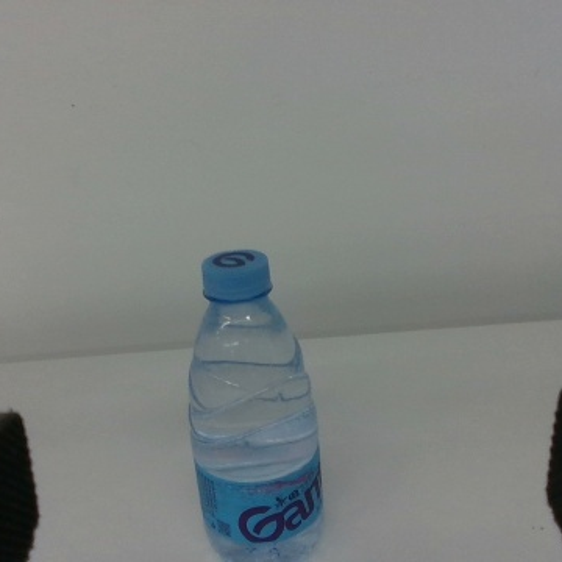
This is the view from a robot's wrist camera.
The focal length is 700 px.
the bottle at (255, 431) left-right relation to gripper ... left
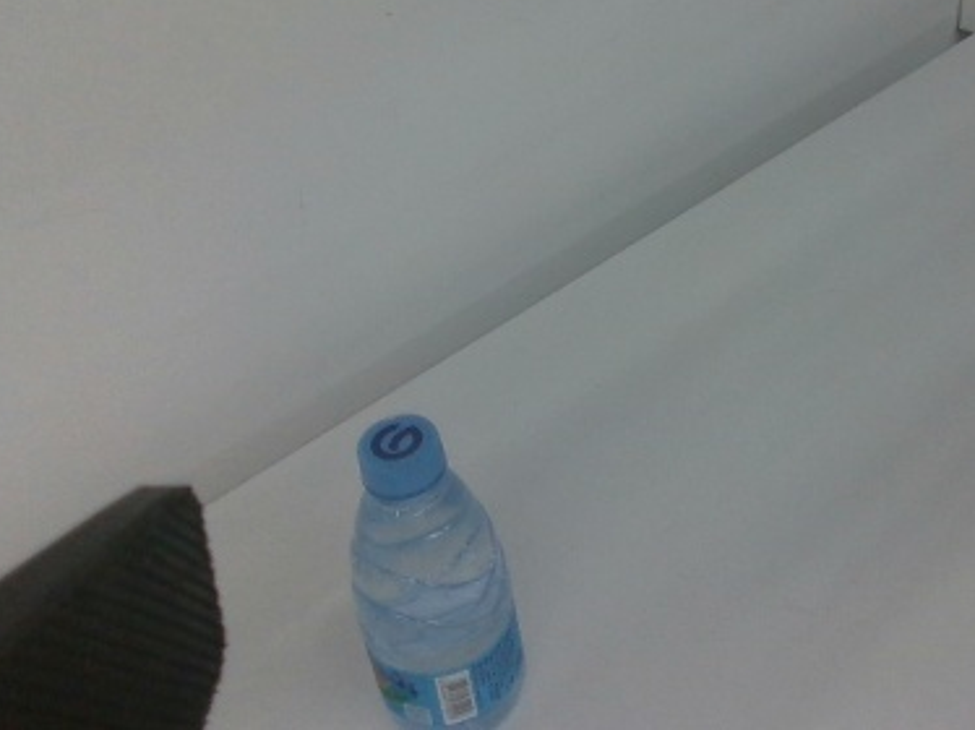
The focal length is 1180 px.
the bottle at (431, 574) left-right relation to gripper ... left
